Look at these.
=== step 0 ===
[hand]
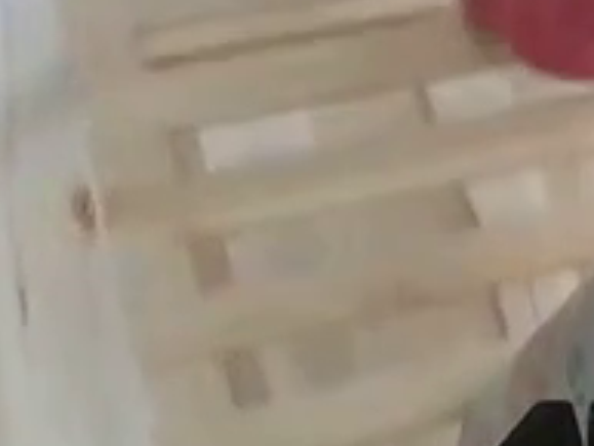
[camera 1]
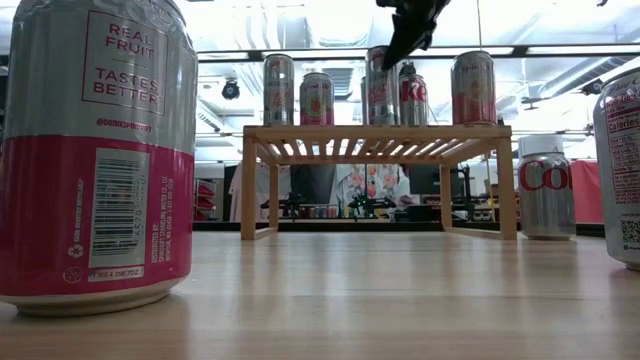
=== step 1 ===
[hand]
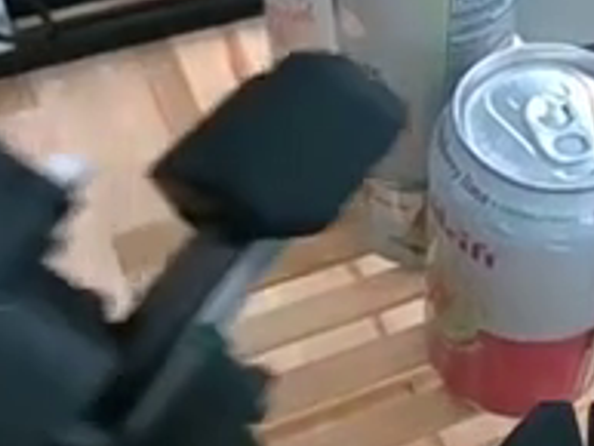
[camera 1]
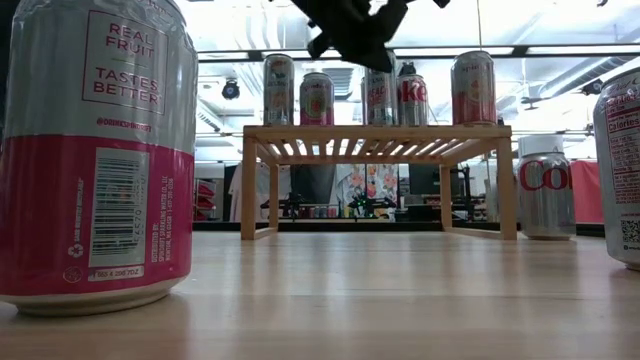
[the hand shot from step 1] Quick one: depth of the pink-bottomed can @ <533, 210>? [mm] 256 millimetres
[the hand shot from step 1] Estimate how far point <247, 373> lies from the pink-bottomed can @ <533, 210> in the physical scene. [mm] 101 millimetres
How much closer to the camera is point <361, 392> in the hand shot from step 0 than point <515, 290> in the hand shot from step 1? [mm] 59 millimetres
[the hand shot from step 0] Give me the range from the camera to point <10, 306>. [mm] 397 millimetres
